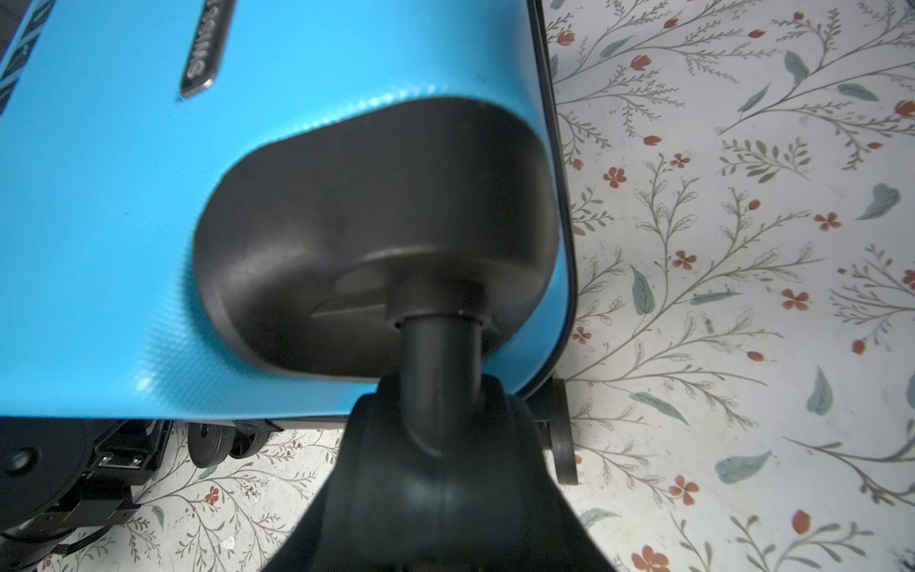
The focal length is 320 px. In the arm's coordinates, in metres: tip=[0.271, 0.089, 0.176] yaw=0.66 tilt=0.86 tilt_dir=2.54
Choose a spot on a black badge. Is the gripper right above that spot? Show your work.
Black badge: pixel (211, 32)
Where the gripper would land: (437, 462)
Offset right in the picture ≈ -0.049 m
Offset up in the picture ≈ 0.110 m
Picture right, in the arm's axes = (cos(yaw), sin(yaw)) = (cos(0.66), sin(0.66)) = (0.790, 0.613)
Picture up, in the arm's axes = (-sin(yaw), cos(yaw)) = (-0.613, 0.790)
Move = offset right × picture right + offset up × picture up = -0.049 × (0.790, 0.613) + 0.110 × (-0.613, 0.790) = (-0.106, 0.057) m
Goal = tip + move = (0.271, 0.089) + (-0.106, 0.057) = (0.165, 0.146) m
Distance to move = √((-0.106)² + 0.057²) = 0.120 m
Lined up (within 0.02 m)? 0.120 ≥ 0.02, so no
